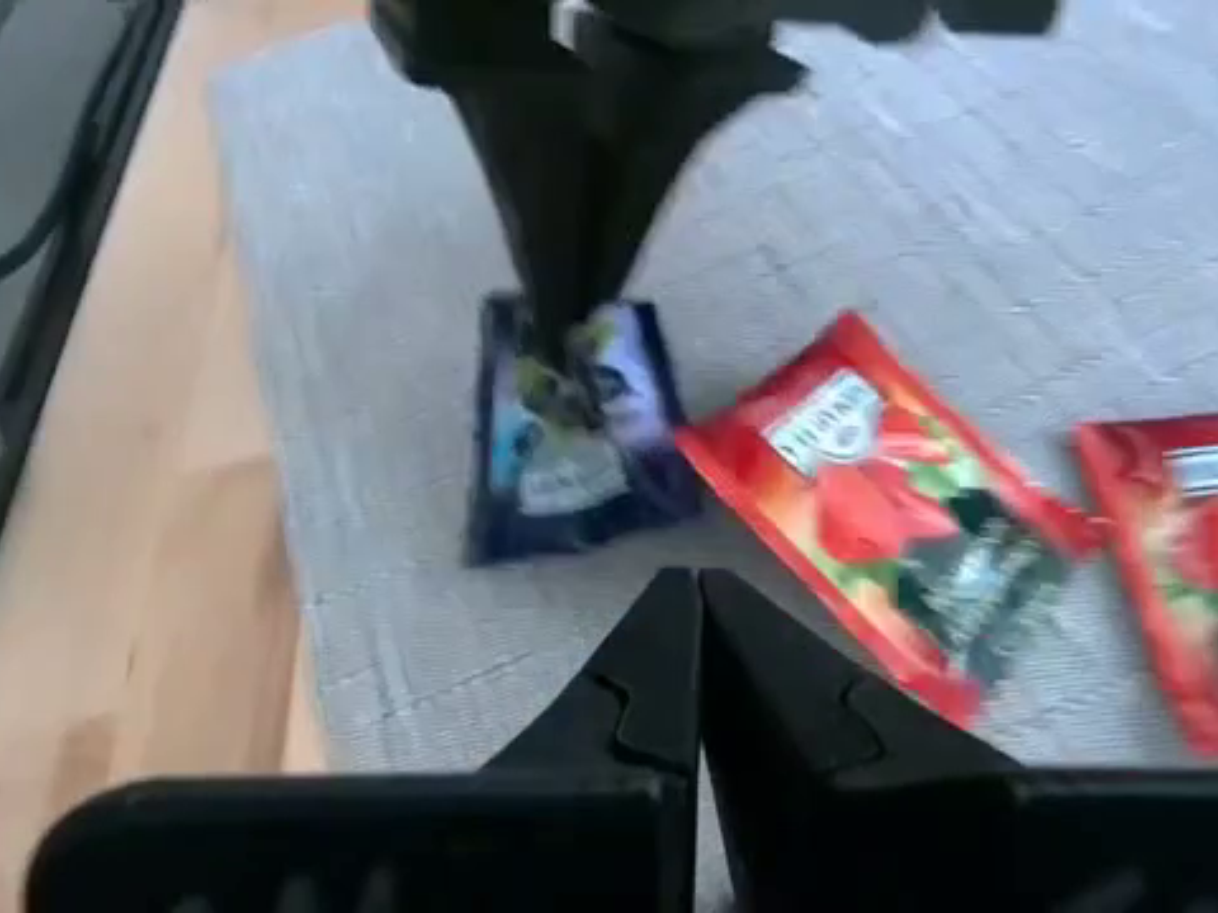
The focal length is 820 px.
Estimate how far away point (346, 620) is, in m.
0.19
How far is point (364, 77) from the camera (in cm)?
32.4
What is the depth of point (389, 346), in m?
0.24
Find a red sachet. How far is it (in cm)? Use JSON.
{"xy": [932, 546], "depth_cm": 17.3}
